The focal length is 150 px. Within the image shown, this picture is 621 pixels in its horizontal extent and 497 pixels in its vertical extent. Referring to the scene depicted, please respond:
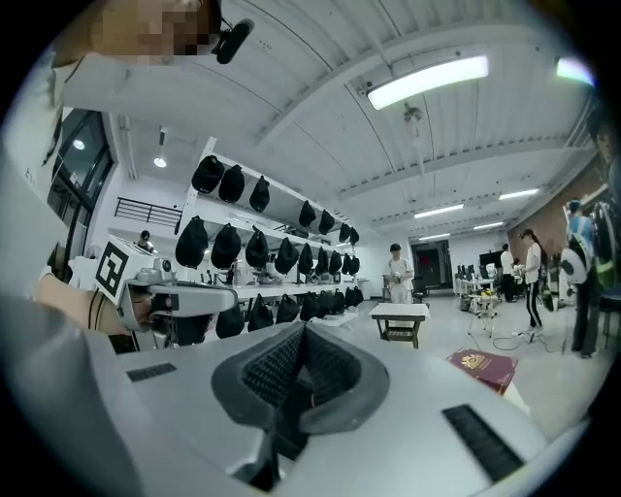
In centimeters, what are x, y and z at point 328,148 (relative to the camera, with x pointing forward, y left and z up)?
(185.4, -28.1, 146.0)

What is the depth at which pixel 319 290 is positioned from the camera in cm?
133.3

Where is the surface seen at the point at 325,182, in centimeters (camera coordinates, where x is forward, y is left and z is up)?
(263.6, -31.7, 128.4)

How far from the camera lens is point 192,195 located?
0.65 meters

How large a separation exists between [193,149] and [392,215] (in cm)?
484.9

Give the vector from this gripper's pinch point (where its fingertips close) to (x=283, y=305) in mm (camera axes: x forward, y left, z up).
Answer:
(862, 167, -335)

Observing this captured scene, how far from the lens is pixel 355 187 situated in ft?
8.96

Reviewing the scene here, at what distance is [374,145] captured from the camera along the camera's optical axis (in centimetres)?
172.3

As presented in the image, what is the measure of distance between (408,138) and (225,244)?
246.7cm

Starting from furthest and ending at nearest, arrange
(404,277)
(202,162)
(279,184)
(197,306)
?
1. (404,277)
2. (279,184)
3. (202,162)
4. (197,306)

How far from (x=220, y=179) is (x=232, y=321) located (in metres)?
0.79

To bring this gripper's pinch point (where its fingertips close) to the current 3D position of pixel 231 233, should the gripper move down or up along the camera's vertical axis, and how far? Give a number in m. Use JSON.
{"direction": "up", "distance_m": 0.137}

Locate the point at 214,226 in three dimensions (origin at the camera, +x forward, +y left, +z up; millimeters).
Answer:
(794, 569, 137)

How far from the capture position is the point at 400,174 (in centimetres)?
215.5

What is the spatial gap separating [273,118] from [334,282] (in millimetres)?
2184

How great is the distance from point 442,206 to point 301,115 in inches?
165.14

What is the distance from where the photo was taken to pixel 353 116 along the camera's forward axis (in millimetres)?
1336

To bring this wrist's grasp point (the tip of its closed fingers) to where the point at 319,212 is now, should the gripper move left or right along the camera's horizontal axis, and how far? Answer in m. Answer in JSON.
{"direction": "right", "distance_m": 0.124}

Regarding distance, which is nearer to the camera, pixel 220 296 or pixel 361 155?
pixel 220 296

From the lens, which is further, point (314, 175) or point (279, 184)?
point (314, 175)

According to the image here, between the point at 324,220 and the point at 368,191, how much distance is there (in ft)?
5.62

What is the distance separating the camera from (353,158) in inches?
79.96

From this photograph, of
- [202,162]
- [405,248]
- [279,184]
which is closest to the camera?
[202,162]

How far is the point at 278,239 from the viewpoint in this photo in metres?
1.10

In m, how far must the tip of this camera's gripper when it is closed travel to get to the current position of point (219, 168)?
0.95

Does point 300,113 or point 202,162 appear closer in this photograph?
point 202,162

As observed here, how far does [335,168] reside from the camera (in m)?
2.27
